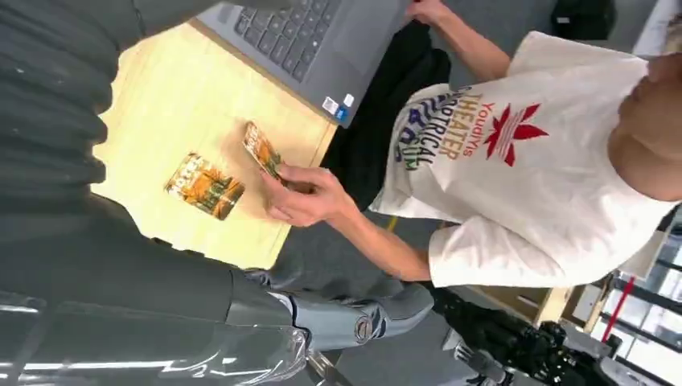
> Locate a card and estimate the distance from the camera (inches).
[262, 150], 17 in
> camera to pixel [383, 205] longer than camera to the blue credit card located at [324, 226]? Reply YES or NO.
Not visible.
